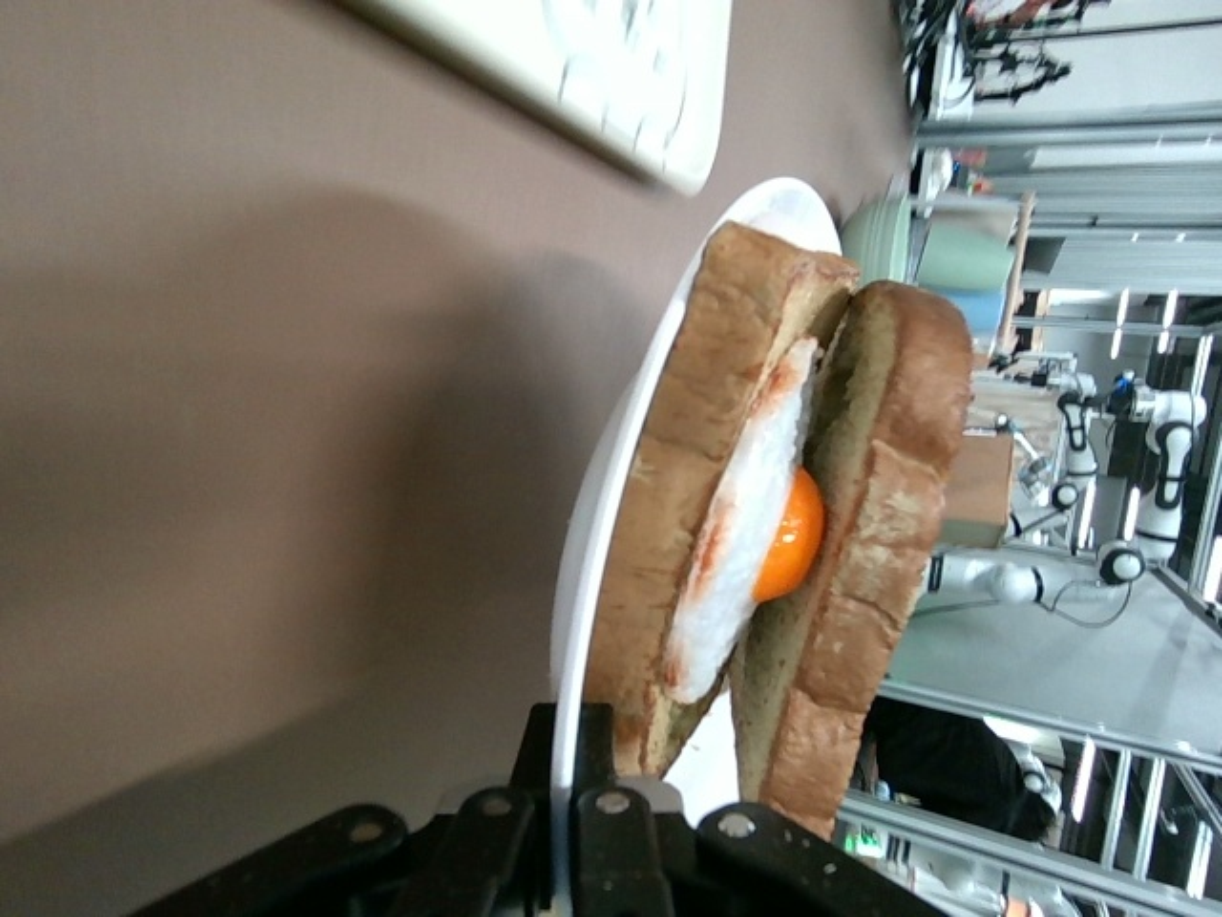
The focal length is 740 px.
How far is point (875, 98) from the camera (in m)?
0.789
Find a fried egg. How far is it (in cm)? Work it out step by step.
Location: (787, 539)
Endpoints: (698, 700), (810, 399)
Apparent size = √((810 − 698)² + (700 − 399)²) = 321 px
True size ≈ 7.2 cm
Distance = focal length × true size / apparent size = 740 × 7.2 / 321 = 16.6 cm
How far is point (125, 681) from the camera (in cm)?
12.6
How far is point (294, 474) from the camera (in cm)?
15.4
